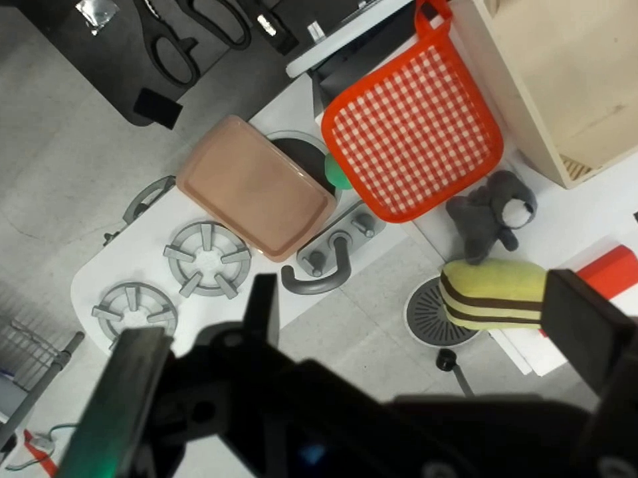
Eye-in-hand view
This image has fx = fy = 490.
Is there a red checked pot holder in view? yes
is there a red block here yes
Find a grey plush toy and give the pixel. x=484, y=215
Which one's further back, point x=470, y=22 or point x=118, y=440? point x=470, y=22
